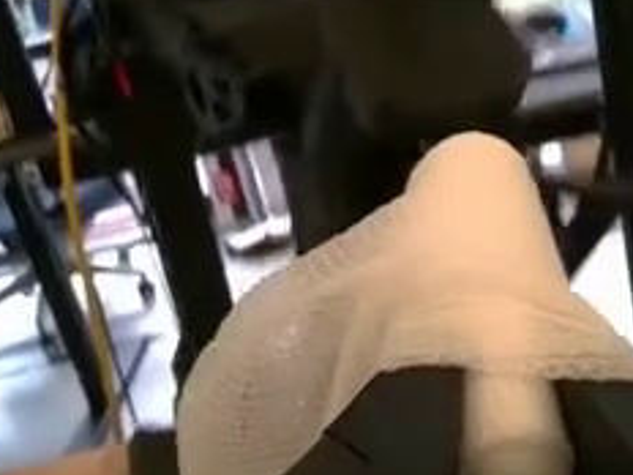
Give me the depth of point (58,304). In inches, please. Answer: 94.5 inches
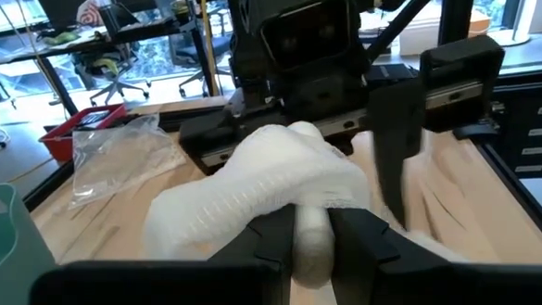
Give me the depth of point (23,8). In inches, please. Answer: 123.8 inches
